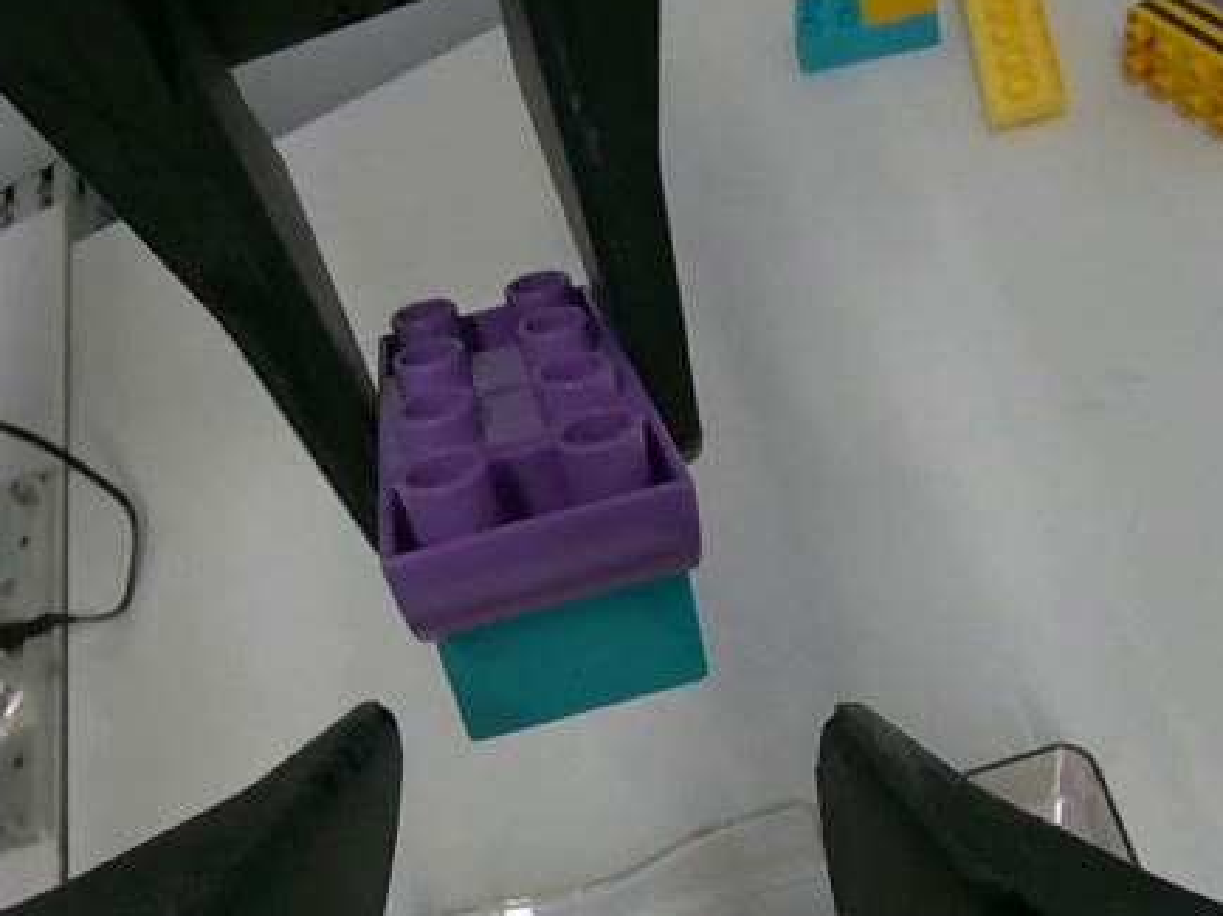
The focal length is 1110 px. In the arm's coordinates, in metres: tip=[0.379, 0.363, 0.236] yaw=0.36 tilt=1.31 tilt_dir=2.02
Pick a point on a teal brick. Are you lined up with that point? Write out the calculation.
Teal brick: pixel (576, 655)
Going straight down, the gripper lands at: (607, 736)
Offset right in the picture ≈ 0.006 m, after correcting for the viewing angle (in raw pixels, the point is left of the landing spot)
Offset up in the picture ≈ 0.001 m
Picture right, in the arm's axes = (cos(yaw), sin(yaw)) = (cos(0.36), sin(0.36)) = (0.936, 0.352)
Picture up, in the arm's axes = (-sin(yaw), cos(yaw)) = (-0.352, 0.936)
Move = offset right × picture right + offset up × picture up = 0.006 × (0.936, 0.352) + 0.001 × (-0.352, 0.936) = (0.005, 0.003) m
Goal = tip + move = (0.379, 0.363) + (0.005, 0.003) = (0.384, 0.366) m
Length of the move = √(0.005² + 0.003²) = 0.006 m
Lined up (within 0.02 m)? 0.006 < 0.02, so yes
